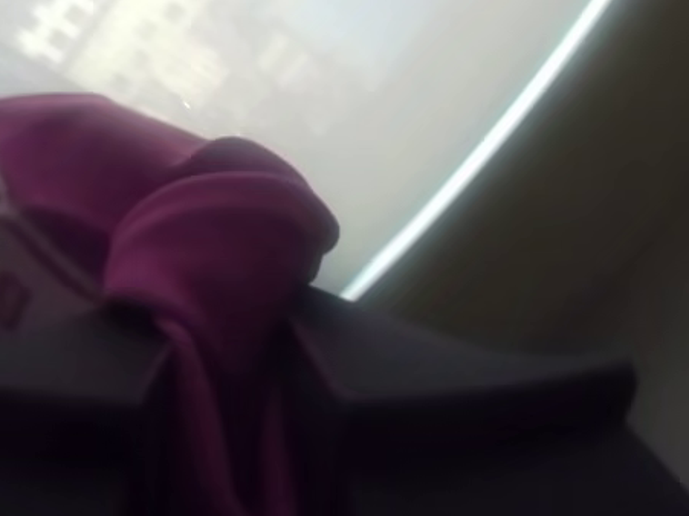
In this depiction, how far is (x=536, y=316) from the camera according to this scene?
1.218 meters

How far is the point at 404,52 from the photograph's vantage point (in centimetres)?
54.3

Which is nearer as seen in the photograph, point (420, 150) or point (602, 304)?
point (420, 150)

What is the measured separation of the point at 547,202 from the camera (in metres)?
0.871

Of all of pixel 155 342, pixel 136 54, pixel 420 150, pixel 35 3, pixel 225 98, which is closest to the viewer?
pixel 155 342

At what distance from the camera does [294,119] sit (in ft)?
1.746

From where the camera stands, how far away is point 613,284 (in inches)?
56.03

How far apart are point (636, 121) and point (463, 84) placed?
1.664ft

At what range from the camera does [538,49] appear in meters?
0.655

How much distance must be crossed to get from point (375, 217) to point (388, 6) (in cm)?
28.8

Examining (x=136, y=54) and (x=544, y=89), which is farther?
(x=544, y=89)

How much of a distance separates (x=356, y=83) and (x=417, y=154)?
0.156 metres

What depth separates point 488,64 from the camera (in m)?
0.621

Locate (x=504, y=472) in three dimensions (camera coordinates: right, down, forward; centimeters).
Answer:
(1.4, 1.9, 4.1)

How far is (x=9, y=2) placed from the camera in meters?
0.313

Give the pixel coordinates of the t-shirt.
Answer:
[64, 167]

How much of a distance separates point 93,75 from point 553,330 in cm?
132.6

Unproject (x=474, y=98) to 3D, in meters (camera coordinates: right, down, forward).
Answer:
(0.174, -0.199, 0.649)
